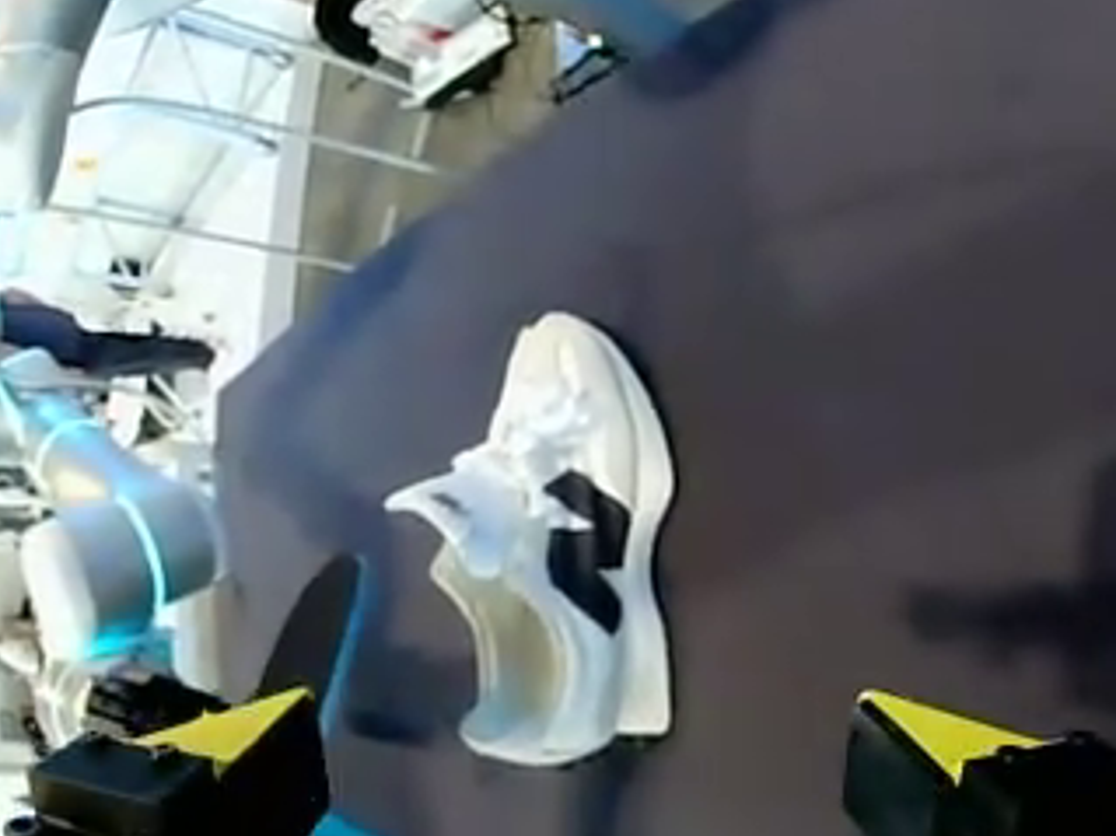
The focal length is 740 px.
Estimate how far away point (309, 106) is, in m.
3.22
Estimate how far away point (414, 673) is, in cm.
64.8
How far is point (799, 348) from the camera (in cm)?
41.0
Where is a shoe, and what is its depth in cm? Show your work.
Pixel: (544, 512)
Edges: (500, 394), (611, 736)
Apparent size = sqrt((611 - 500)^2 + (736 - 394)^2) = 360 px
Real size ≈ 21.8 cm
Depth = focal length * real size / apparent size = 740 * 21.8 / 360 = 44.8 cm
